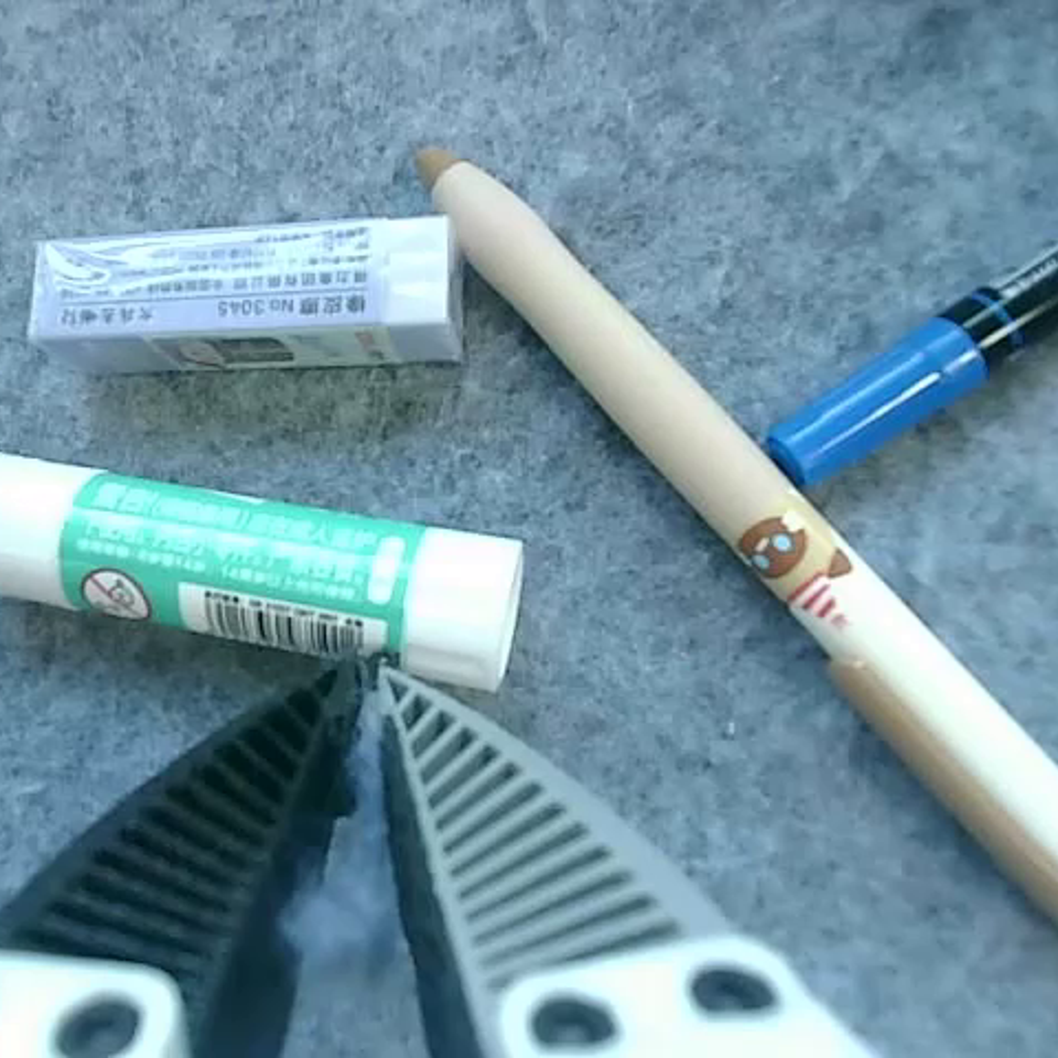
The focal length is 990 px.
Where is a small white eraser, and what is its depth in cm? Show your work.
Location: (329, 292)
Opposite edges: (32, 305), (460, 288)
Apparent size = √((460 − 32)² + (305 − 288)²) = 428 px
Real size ≈ 6.1 cm
Distance = focal length × real size / apparent size = 990 × 6.1 / 428 = 14.1 cm
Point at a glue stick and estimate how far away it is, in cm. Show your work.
Location: (217, 563)
Opposite edges: (207, 634), (230, 495)
Apparent size = √((230 − 207)² + (634 − 495)²) = 141 px
Real size ≈ 1.9 cm
Distance = focal length × real size / apparent size = 990 × 1.9 / 141 = 13.3 cm
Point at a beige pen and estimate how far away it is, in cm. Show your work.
Location: (891, 666)
Opposite edges: (742, 562), (807, 502)
Apparent size = √((807 − 742)² + (562 − 502)²) = 88 px
Real size ≈ 1.1 cm
Distance = focal length × real size / apparent size = 990 × 1.1 / 88 = 12.4 cm
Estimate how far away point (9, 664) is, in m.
0.152
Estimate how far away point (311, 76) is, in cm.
15.4
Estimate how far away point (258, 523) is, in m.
0.130
